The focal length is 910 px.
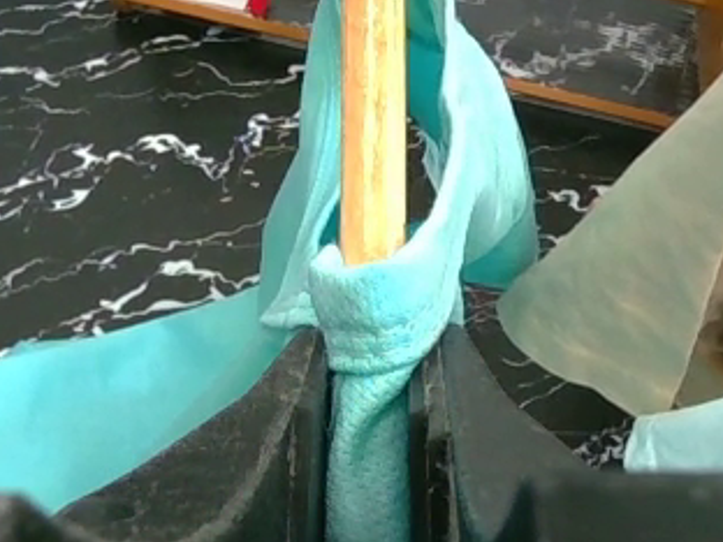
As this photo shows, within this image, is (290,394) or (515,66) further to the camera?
(515,66)

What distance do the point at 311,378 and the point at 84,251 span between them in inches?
20.27

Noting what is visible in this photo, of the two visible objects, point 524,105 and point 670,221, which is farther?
point 524,105

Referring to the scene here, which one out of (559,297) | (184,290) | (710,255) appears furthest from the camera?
(184,290)

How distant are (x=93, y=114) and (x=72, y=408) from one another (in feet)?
0.812

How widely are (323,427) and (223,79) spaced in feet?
2.014

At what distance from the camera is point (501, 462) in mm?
86

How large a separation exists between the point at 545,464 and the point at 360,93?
73 millimetres

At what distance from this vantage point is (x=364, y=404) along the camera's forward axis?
0.394 ft

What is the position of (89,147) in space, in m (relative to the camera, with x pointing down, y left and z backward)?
(-0.086, 0.188, -0.645)

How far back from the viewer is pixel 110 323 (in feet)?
1.880

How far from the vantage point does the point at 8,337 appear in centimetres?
56.0

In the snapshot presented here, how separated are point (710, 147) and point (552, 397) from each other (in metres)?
0.291

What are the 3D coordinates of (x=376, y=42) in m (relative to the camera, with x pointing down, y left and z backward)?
(-0.036, -0.002, -0.141)

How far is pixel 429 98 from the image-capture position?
0.178 meters

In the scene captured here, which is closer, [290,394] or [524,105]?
[290,394]

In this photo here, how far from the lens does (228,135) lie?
2.182 ft

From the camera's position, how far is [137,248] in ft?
1.979

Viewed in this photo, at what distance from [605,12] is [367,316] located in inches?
29.38

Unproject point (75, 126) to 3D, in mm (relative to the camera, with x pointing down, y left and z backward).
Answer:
(-102, 200, -653)

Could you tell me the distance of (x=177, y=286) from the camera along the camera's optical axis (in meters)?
0.593

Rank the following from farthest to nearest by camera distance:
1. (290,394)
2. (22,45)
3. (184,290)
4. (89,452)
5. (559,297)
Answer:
(22,45), (184,290), (89,452), (559,297), (290,394)

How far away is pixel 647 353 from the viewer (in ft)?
1.280
